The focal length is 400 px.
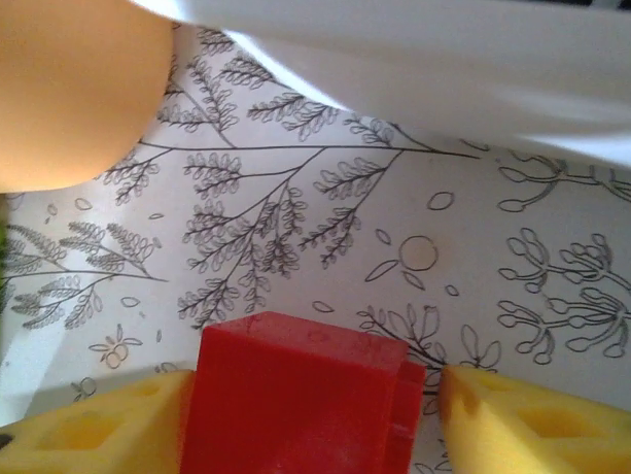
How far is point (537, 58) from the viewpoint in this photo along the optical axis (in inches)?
1.33

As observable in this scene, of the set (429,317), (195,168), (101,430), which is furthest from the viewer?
(195,168)

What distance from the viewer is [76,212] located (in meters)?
0.131

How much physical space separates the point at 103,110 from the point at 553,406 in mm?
116

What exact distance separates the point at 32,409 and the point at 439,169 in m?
0.147

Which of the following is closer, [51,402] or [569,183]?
[569,183]

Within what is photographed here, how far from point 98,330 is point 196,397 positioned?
0.063 m

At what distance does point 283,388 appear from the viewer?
7.6cm

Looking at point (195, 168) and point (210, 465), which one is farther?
point (195, 168)

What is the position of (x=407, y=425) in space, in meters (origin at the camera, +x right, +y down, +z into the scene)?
(0.017, 0.035, 0.075)

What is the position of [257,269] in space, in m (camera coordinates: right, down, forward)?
(-0.016, 0.009, 0.111)

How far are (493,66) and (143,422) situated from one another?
7.2cm

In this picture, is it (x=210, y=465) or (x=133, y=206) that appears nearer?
(x=210, y=465)

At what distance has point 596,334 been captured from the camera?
3.40 inches

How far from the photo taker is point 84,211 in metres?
0.130

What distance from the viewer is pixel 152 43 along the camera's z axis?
10.3 centimetres

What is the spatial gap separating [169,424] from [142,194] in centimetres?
7.3

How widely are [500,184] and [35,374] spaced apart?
5.99 inches

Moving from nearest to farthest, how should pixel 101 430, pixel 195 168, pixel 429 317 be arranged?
pixel 101 430
pixel 429 317
pixel 195 168

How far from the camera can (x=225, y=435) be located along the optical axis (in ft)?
0.255

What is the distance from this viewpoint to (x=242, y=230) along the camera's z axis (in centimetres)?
11.3

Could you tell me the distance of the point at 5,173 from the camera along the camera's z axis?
0.097m

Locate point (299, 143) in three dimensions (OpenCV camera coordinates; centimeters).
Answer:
(-0.4, -2.5, 11.0)
